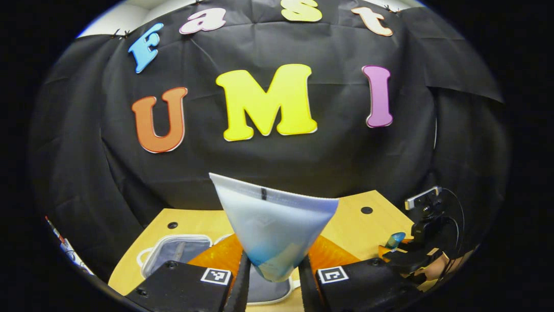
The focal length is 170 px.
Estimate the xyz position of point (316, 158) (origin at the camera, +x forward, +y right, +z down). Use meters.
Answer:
(0.618, 0.152, 0.011)

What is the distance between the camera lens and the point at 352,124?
0.580 metres

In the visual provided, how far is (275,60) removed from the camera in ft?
1.679

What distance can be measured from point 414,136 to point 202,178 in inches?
40.06

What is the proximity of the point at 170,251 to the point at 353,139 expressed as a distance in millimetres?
805

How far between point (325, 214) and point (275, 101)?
21.65 inches

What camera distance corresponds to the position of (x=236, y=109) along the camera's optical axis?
55.3cm

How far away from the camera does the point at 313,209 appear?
0.066 meters

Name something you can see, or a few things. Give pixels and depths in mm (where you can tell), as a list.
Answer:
- open clear suitcase [175,252]
- white-and-blue squeeze tube [273,224]: 68 mm

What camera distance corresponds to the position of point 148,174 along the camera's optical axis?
0.582 m

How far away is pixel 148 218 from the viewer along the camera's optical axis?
25.03 inches

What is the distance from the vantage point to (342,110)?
0.566 m

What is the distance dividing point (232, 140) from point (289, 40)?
0.518 metres

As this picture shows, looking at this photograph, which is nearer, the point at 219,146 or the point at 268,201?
the point at 268,201

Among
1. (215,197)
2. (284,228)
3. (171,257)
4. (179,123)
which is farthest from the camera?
(215,197)

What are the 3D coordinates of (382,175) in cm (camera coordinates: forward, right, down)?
(65.4, 50.9, 10.5)

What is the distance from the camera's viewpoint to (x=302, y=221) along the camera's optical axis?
0.216 ft

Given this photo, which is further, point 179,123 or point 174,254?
point 179,123
